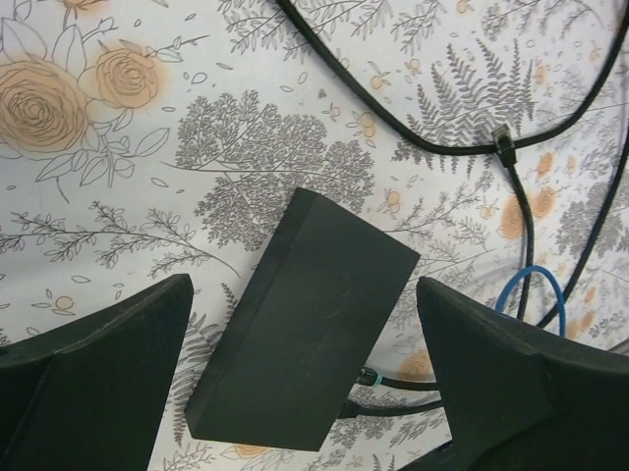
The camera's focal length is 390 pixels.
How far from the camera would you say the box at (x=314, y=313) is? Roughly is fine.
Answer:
Roughly 0.24 meters.
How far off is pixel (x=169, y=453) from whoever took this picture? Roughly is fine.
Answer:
Roughly 0.24 meters.
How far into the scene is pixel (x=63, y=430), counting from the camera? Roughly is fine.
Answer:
Roughly 0.07 meters.
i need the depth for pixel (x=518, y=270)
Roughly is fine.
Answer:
Roughly 0.38 meters.
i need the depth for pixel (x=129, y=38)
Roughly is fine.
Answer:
Roughly 0.18 meters.
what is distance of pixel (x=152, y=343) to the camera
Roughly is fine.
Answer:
Roughly 0.11 meters.
